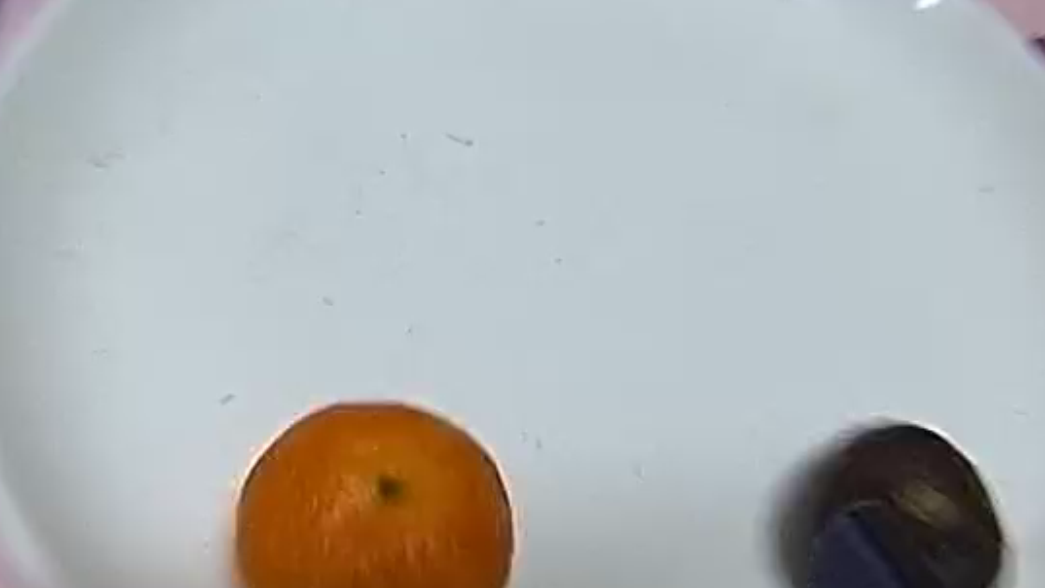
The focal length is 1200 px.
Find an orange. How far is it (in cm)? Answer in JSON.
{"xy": [372, 534], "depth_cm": 17.3}
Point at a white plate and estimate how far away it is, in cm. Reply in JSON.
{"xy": [567, 6], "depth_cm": 29.2}
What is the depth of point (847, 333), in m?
0.242
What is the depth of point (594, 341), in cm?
23.8
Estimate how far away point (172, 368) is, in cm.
22.6
